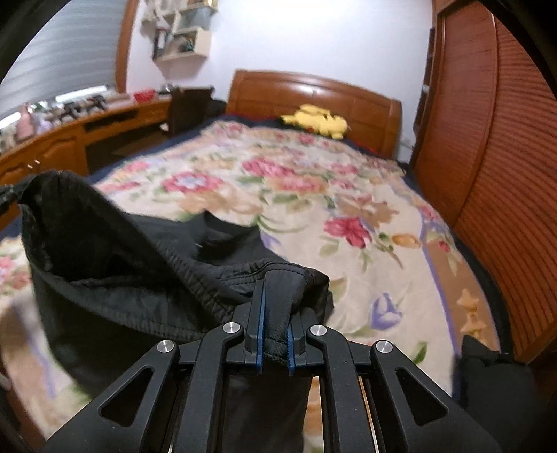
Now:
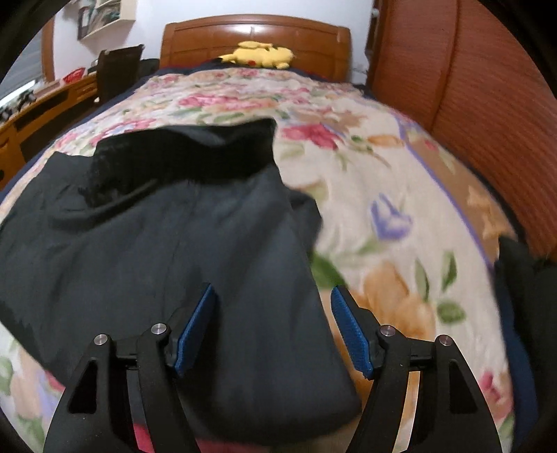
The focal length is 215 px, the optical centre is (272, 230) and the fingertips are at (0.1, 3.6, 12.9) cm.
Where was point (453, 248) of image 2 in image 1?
[428, 338]
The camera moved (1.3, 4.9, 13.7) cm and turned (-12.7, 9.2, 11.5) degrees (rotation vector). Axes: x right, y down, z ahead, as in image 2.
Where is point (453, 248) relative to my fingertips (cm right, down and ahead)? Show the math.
Same point in image 1: (428, 338)
Lens distortion: too large to triangulate
Estimated depth ≈ 22.0 cm
Right of the camera ≈ 25.3 cm
Down from the camera ≈ 2.4 cm
From the fingertips = (right, down, depth) - fingertips = (25.3, 2.4, 22.0) - (0.1, 3.6, 12.9) = (25.2, -1.2, 9.1) cm
Would closing now pinch that exact spot? no
